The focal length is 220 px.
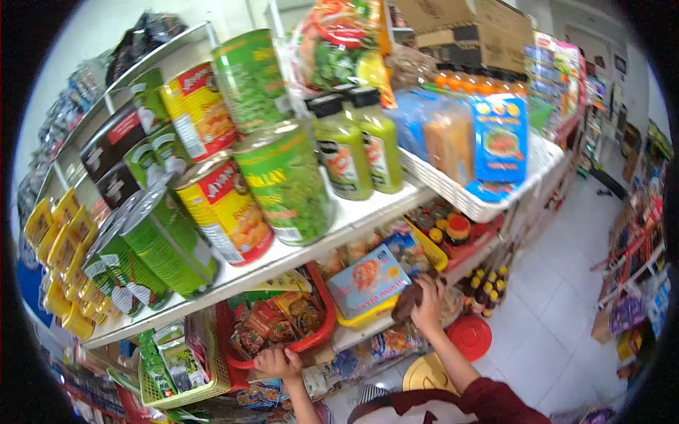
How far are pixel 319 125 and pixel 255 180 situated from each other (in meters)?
0.094

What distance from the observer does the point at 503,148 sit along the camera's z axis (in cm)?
19.2

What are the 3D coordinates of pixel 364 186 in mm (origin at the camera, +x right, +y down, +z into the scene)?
(21, -31, 258)

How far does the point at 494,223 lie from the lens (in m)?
0.583

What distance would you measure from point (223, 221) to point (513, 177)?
31.5cm

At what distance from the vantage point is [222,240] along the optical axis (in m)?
0.195

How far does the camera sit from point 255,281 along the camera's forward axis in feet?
0.736

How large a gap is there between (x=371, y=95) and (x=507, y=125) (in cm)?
15.9

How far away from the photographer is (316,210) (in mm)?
218

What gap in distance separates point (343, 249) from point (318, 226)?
13.87 inches

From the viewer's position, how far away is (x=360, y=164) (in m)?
0.240

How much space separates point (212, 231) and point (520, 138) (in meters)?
0.347

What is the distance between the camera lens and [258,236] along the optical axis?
21.8 centimetres

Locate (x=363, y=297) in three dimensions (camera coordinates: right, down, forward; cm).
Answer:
(3.7, 19.1, 46.8)

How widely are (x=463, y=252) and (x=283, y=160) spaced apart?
0.516 meters

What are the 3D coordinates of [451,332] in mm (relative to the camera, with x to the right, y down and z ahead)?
(590, 676, 1003)

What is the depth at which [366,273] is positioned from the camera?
19.08 inches

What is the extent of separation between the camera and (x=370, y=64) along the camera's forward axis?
29.3 centimetres
